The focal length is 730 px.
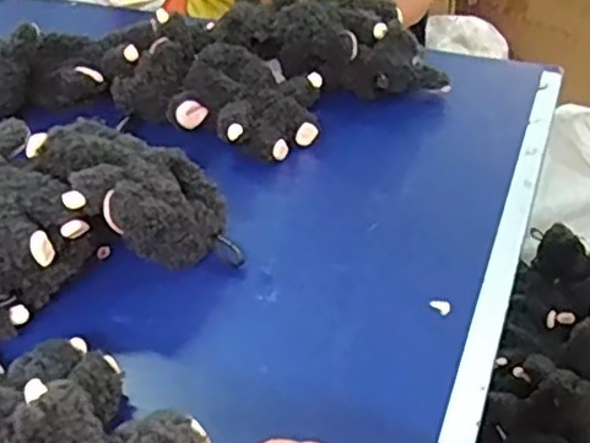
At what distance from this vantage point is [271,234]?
0.555 meters

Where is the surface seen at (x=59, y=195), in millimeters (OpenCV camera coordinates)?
(-152, -17, 474)

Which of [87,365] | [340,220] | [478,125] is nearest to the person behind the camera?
[87,365]

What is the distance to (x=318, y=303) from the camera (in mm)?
499

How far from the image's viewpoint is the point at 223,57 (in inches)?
26.16

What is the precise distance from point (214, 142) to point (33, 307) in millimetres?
221

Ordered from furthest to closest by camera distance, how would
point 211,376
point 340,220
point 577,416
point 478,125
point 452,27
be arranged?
point 452,27 → point 577,416 → point 478,125 → point 340,220 → point 211,376

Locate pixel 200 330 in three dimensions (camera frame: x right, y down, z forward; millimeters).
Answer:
(-63, 73, 487)

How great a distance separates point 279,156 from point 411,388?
256 mm

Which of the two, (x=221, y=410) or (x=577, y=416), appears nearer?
(x=221, y=410)

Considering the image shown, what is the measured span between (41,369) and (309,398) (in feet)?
0.513

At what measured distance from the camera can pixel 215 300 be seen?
50.6cm

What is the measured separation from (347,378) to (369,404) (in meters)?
0.024

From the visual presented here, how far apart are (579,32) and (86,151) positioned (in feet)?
4.319

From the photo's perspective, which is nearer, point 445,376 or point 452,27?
point 445,376

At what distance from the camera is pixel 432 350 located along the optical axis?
0.462 meters

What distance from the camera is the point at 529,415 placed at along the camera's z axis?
0.868 meters

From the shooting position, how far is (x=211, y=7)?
1.120 metres

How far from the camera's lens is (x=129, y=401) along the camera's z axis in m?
0.448

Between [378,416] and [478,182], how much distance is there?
25.6cm

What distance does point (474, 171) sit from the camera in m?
0.619

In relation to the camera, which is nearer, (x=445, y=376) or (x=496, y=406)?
(x=445, y=376)

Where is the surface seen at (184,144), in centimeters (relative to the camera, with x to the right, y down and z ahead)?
(-9.6, -6.7, 64.0)
